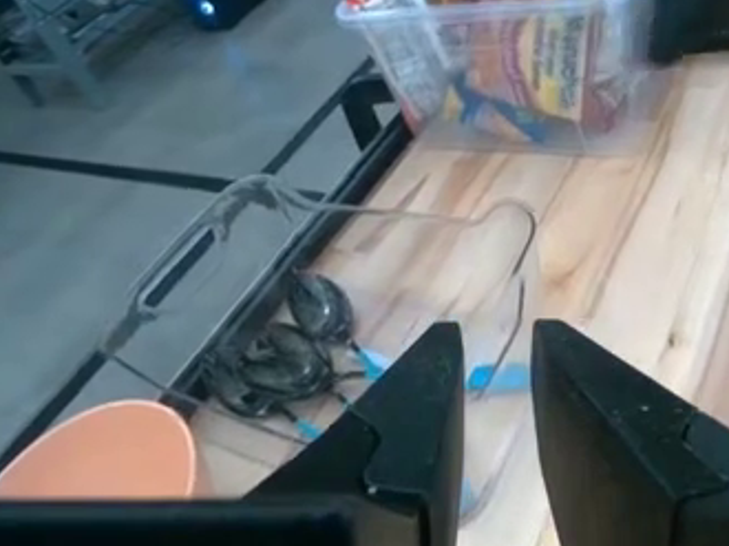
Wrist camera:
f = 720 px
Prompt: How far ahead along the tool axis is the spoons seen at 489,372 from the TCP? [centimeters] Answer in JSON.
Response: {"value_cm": 30.3}

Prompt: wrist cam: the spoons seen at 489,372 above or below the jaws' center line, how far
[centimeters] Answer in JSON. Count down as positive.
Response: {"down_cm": 18.8}

